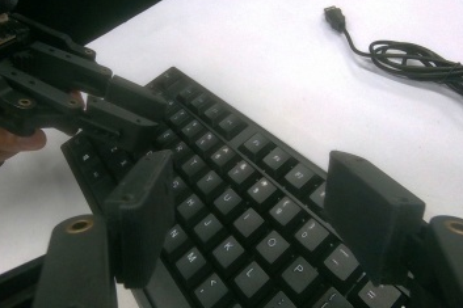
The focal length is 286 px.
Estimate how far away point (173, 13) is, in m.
0.39
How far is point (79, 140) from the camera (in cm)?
24.2
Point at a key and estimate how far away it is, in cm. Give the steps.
Position in the image: (247, 222)
Opposite edges: (239, 231), (257, 213)
Size in the image = √((257 − 239)² + (231 − 213)²) = 25 px
Real size ≈ 1.4 cm
Depth = focal length × real size / size in the image = 286 × 1.4 / 25 = 16.0 cm
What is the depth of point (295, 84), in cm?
25.1
